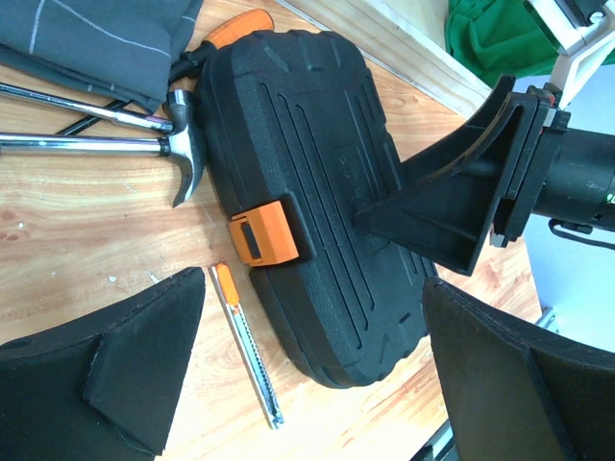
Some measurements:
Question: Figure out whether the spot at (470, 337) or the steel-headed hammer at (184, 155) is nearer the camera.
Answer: That would be the spot at (470, 337).

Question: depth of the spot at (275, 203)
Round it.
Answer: Estimated at 22 centimetres.

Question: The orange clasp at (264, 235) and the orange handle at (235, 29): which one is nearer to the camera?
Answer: Closer: the orange clasp

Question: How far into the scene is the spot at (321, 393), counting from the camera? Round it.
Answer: That's 30 centimetres.

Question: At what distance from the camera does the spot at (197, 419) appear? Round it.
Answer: Estimated at 23 centimetres.

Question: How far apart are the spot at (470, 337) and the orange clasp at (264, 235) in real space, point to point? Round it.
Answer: Around 14 centimetres.

